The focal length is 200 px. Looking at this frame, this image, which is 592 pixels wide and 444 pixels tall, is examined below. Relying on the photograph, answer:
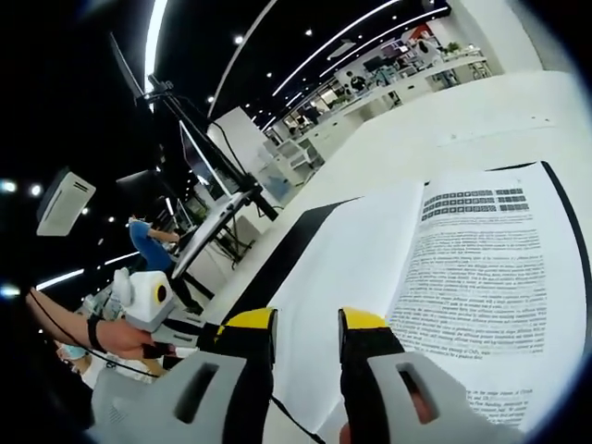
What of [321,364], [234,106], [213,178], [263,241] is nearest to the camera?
[321,364]

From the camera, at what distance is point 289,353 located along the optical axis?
17.2 centimetres

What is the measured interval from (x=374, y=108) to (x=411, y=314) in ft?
11.43

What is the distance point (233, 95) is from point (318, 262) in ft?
16.16

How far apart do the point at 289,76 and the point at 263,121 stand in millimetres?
1532

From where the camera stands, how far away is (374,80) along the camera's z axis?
403.0 cm

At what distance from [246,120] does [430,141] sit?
16.063ft

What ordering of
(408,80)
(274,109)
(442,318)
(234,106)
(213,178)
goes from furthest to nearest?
1. (274,109)
2. (234,106)
3. (408,80)
4. (213,178)
5. (442,318)

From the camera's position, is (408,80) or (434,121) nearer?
(434,121)

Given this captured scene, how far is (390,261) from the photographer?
0.18 m

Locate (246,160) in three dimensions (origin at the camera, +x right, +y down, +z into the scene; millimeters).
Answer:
(-1272, -1473, 4059)

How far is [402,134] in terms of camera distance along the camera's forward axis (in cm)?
43.5

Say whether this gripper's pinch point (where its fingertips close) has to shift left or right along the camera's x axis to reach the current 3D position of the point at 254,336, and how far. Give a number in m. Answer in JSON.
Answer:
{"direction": "left", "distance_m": 0.025}

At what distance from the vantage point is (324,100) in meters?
4.66

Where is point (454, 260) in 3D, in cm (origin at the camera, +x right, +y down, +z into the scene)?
(12.6, 2.8, 12.6)

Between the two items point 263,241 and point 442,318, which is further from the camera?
point 263,241

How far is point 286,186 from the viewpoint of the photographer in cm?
401.1

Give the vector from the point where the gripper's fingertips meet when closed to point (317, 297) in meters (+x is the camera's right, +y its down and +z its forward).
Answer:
(0.012, 0.020, 0.090)

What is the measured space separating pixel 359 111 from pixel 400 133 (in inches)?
95.97

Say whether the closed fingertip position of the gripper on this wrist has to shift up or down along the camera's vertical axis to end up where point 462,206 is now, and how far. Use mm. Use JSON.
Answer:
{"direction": "up", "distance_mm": 82}

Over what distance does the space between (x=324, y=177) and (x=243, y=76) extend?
427.7 centimetres

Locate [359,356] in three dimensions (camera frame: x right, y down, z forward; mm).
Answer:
(23, 53, 64)

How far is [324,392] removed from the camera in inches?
4.48

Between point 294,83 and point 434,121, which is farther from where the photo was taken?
point 294,83

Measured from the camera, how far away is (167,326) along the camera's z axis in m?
0.19

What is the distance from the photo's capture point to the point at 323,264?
26.1 cm

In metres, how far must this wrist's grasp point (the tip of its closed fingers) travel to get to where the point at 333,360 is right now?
0.06
